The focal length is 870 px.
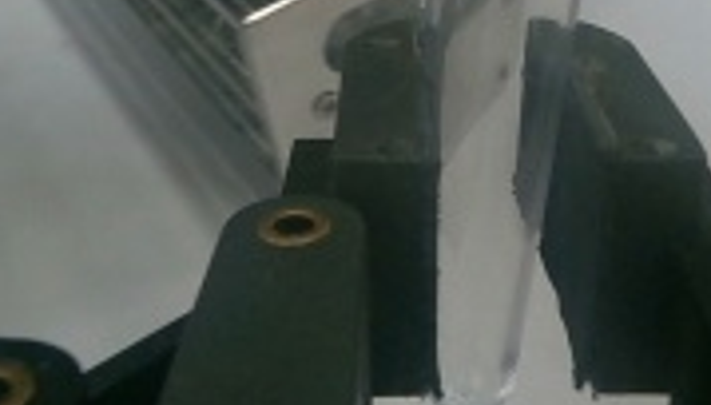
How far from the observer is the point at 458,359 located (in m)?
0.105

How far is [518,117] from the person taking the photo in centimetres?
7.7

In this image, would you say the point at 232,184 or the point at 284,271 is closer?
the point at 284,271

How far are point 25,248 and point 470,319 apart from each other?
0.200m

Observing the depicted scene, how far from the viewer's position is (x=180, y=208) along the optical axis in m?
0.266

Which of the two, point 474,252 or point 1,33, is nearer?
point 474,252

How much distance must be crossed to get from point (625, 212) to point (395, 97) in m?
0.024

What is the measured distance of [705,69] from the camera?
0.268 m

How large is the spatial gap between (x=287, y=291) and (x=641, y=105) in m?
0.040

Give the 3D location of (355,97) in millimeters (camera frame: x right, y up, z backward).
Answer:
(0, 11, -86)

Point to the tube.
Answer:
(490, 121)

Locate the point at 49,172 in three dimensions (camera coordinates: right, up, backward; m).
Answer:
(-0.097, 0.010, -0.285)

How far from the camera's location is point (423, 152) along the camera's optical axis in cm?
7.8

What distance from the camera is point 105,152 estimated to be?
0.944 ft

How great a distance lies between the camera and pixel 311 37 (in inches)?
8.33

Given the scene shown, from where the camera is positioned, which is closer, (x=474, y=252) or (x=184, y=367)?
(x=184, y=367)

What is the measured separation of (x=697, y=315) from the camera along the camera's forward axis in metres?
0.077
